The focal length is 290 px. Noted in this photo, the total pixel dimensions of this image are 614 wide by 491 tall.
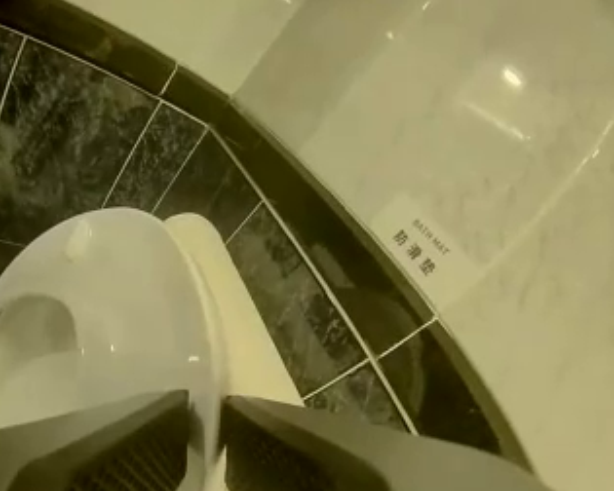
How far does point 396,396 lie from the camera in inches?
9.78

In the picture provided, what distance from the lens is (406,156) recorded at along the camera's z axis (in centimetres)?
29.4

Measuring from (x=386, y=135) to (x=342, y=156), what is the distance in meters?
0.054

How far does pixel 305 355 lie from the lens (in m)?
0.305

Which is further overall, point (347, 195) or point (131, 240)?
point (347, 195)

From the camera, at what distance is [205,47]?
398mm

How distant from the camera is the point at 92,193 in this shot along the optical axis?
45.0 centimetres

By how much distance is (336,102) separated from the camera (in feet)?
1.161

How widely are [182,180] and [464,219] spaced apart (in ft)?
1.534

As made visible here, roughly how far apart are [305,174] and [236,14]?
295mm

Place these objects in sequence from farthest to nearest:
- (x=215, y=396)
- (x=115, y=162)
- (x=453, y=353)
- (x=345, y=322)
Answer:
(x=115, y=162) > (x=345, y=322) > (x=453, y=353) > (x=215, y=396)

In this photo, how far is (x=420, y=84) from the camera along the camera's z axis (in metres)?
0.297

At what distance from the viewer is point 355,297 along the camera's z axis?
0.291 meters

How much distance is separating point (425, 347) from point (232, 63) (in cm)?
48.7

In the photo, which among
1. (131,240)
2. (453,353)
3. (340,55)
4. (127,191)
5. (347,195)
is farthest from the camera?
(127,191)

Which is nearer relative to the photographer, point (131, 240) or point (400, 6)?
point (131, 240)

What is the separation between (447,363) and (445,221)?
0.383 ft

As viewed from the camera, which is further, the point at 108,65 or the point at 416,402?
the point at 108,65

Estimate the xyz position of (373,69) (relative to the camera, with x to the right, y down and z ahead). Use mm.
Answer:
(88, -205, 332)

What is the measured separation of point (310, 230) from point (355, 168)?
0.272ft

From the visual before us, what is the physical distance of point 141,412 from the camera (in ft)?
0.240

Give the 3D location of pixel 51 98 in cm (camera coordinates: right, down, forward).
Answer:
(-36.2, -23.2, 30.0)

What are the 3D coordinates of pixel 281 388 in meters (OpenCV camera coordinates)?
(-0.018, 0.135, 0.266)
